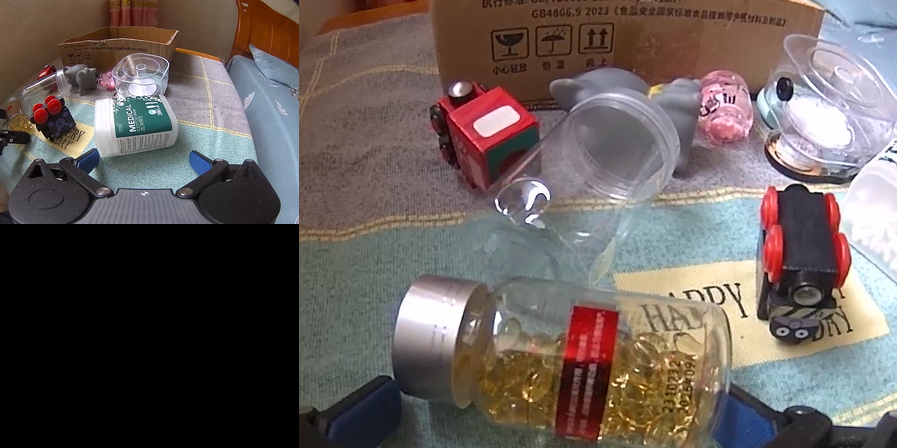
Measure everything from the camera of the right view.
Q: Which one is farther, camera-wise: the pink toy at column 724, row 114 or the red toy train at column 486, row 139?
A: The pink toy.
Q: Is the capsule bottle at column 570, row 358's width under 8 cm? (yes/no)
A: Yes.
Q: Who is nearer to the camera, the open cardboard box at column 619, row 18 or the capsule bottle at column 570, row 358?
A: The capsule bottle.
